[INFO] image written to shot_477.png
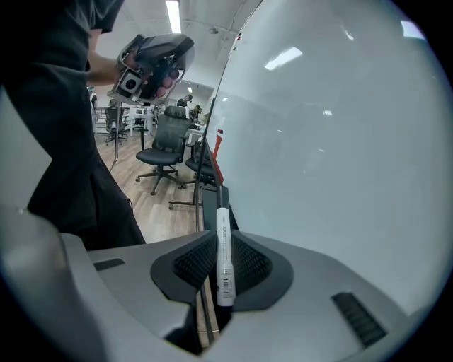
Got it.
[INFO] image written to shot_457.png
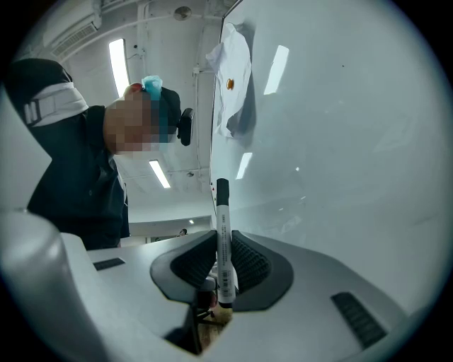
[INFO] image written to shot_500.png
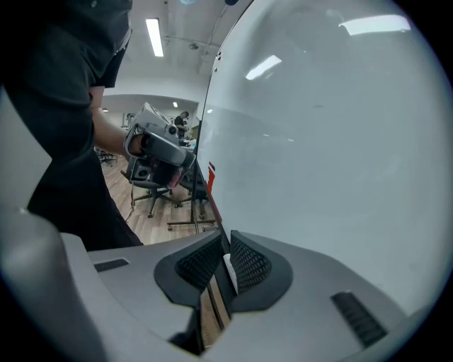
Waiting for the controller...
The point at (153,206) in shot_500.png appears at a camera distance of 1065 millimeters.
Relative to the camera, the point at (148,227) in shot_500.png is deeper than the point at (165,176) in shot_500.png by 742 millimeters.
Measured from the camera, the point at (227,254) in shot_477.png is 94 millimeters away.
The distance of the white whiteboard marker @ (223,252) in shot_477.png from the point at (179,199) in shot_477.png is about 1166 millimeters.
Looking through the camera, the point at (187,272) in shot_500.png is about 68 millimeters away.
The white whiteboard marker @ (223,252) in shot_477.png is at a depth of 94 millimeters.
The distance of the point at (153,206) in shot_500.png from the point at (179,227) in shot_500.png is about 405 millimeters.
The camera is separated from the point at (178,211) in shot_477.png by 994 millimeters.
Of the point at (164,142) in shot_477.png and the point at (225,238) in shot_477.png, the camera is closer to the point at (225,238) in shot_477.png.
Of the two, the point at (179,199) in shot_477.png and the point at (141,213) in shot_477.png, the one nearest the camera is the point at (141,213) in shot_477.png.
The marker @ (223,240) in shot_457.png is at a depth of 101 millimeters.
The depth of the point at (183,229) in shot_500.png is 1014 millimeters.
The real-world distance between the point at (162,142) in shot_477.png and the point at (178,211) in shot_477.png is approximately 948 millimeters.
